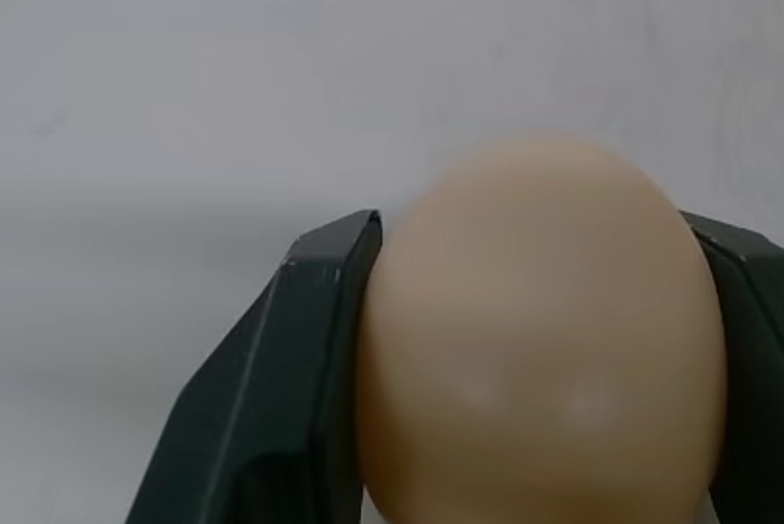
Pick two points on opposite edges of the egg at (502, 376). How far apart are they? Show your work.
Physical size ≈ 3.5 cm
Edges: (358, 376), (723, 376)
Apparent size = 723 - 358 = 365 px
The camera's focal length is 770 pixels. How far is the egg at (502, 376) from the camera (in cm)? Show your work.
Depth = focal length · physical size / apparent size = 770 · 3.5 / 365 = 7.4 cm
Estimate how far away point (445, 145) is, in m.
0.112
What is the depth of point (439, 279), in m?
0.074
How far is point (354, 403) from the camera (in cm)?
7.3
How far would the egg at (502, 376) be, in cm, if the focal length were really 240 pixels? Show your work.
Depth = focal length · physical size / apparent size = 240 · 3.5 / 365 = 2.3 cm
